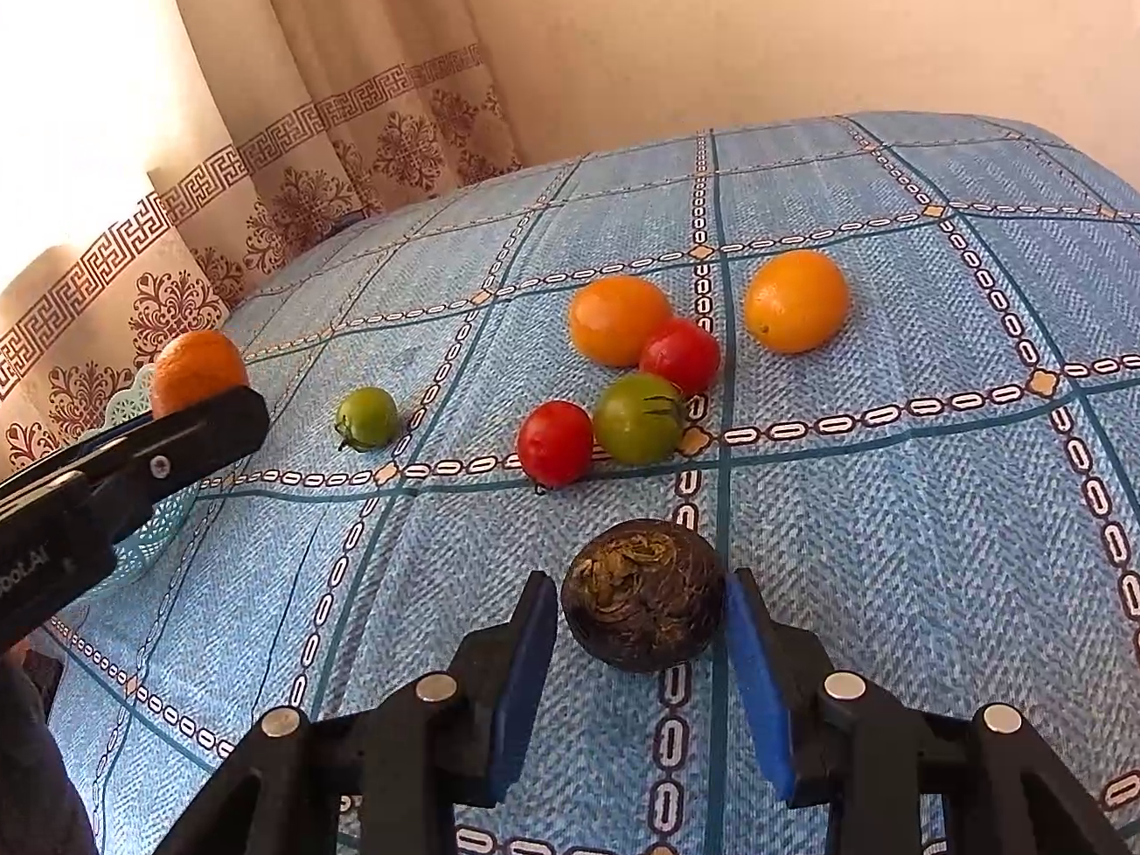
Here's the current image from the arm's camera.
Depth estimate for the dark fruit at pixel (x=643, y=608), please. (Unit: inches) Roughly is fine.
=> 4 inches
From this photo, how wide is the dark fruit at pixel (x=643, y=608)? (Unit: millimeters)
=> 38 millimeters
